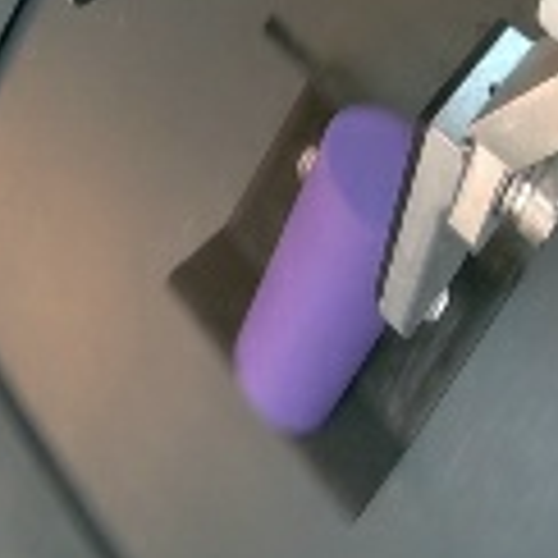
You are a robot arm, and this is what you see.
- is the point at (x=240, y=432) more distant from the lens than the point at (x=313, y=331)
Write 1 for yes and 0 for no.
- 1
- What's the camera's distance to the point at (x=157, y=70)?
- 0.383 m
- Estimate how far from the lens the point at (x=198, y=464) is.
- 0.373 m
